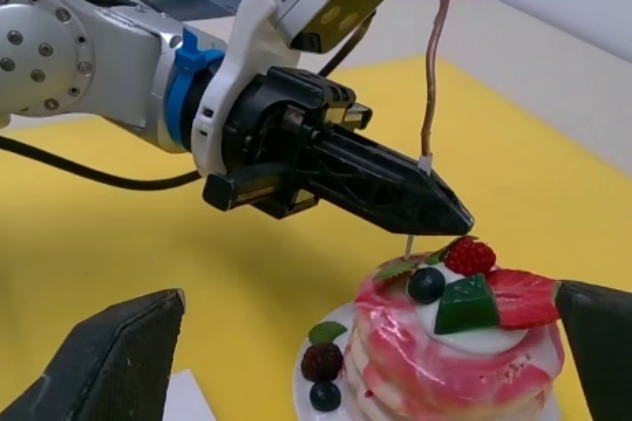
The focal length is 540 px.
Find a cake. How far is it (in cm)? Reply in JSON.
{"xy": [455, 351], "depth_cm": 19.4}
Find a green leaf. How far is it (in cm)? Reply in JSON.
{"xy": [327, 331], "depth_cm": 26.9}
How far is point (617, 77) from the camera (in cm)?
63.4
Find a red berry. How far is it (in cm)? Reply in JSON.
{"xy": [470, 255], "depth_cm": 21.2}
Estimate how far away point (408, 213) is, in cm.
22.5
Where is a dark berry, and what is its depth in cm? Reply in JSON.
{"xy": [427, 281], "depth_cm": 20.5}
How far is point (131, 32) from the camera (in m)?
0.25
